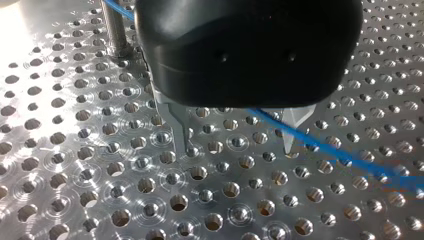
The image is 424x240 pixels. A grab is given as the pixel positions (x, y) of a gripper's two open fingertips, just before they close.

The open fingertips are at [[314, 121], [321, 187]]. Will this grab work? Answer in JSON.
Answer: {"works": true}

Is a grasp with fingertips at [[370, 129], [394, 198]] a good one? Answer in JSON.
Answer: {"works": false, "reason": "misses"}

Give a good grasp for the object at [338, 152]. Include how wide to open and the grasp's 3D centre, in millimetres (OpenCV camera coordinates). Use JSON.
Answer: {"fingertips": [[309, 129], [327, 180]], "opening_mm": 35, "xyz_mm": [60, 14, 176]}

